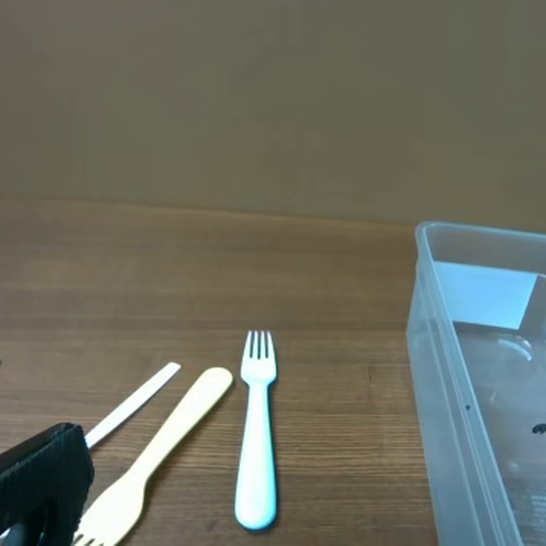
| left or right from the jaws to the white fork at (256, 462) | left |
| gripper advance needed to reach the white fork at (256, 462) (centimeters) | 14 |
